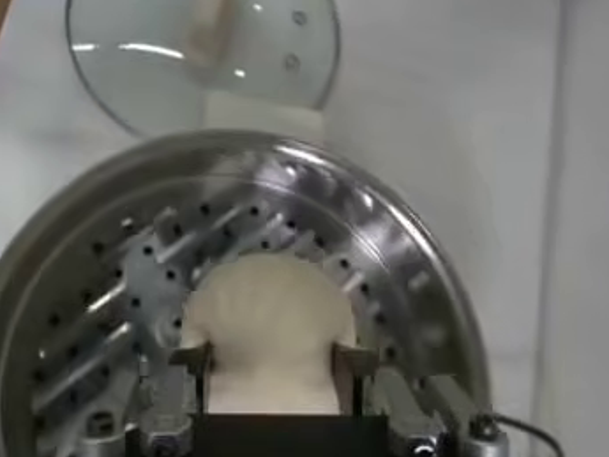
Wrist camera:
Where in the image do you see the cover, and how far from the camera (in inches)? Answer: (200,18), 21 inches
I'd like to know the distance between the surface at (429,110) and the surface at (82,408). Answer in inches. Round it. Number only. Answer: 18
